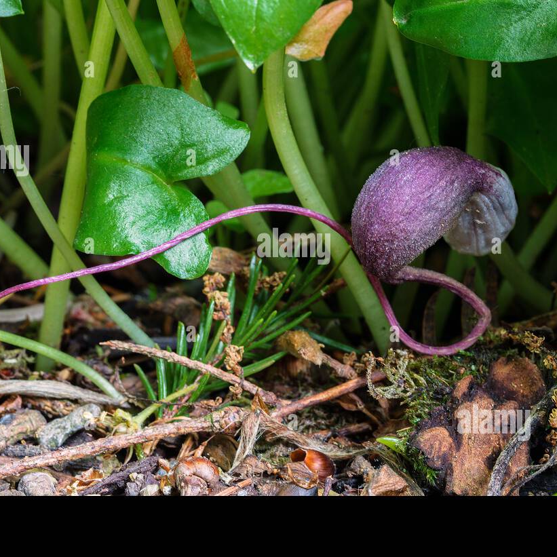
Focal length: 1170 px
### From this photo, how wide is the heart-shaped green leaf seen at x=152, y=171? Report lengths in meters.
0.03 meters

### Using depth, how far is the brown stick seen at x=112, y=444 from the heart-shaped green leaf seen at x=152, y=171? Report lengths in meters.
0.04 meters

